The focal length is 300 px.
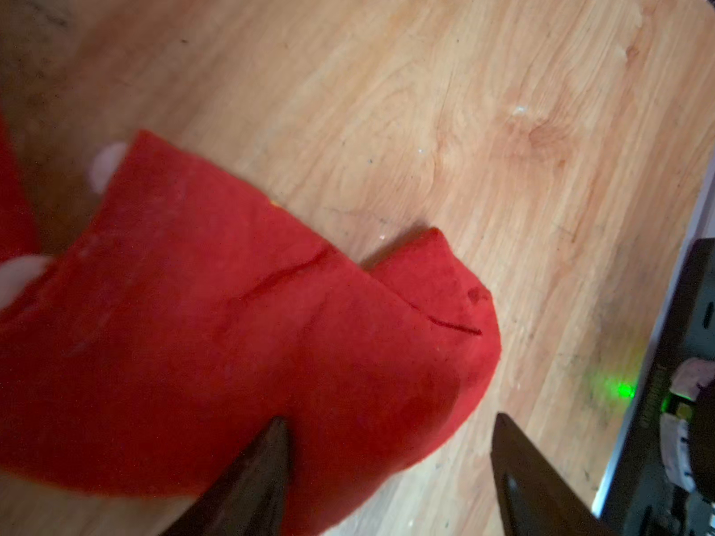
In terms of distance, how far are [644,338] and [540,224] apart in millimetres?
90

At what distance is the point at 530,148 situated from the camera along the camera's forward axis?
129 millimetres

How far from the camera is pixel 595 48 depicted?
0.140 meters

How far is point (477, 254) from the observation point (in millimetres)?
123

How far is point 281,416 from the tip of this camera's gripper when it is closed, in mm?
33

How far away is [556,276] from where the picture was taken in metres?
0.133

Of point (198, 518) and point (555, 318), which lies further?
point (555, 318)

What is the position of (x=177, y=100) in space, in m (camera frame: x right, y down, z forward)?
(-0.054, -0.048, 0.096)

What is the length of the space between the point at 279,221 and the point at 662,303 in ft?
0.670

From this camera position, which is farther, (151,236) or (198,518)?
(151,236)

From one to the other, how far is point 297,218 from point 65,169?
2.42 inches

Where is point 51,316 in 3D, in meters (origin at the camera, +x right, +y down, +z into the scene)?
(-0.075, 0.011, 0.083)

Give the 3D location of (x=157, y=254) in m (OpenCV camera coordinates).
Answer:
(-0.054, -0.004, 0.088)

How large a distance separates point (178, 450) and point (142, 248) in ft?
0.178

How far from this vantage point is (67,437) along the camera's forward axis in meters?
0.086

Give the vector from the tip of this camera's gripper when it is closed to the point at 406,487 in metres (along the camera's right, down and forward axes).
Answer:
(0.009, 0.030, 0.019)

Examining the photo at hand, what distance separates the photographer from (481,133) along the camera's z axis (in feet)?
0.404

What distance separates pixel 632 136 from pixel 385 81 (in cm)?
14.2

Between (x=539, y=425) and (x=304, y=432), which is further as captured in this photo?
(x=539, y=425)

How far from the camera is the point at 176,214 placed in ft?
0.292

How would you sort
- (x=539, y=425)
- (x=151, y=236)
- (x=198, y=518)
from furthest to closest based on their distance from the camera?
1. (x=539, y=425)
2. (x=151, y=236)
3. (x=198, y=518)

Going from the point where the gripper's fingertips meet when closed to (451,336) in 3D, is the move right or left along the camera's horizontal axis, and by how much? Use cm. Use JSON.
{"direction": "right", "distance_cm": 2.5}

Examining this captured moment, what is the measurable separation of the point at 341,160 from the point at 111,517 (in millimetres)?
121

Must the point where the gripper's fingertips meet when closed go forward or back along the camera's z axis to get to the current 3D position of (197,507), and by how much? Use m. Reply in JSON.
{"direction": "back", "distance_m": 0.028}

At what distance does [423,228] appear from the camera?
116 mm

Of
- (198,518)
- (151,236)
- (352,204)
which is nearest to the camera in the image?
(198,518)

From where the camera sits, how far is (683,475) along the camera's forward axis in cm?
13.7
